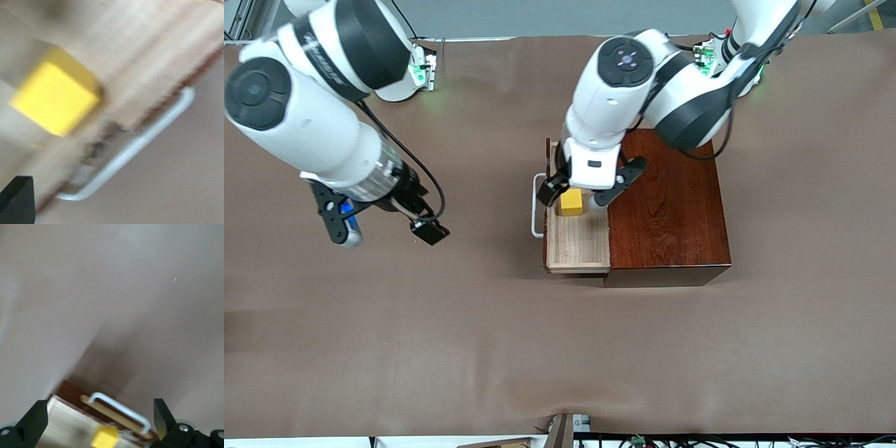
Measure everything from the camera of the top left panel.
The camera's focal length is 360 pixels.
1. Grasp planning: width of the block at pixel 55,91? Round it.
Roughly 6 cm.
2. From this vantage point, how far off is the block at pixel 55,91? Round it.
It's 29 cm away.
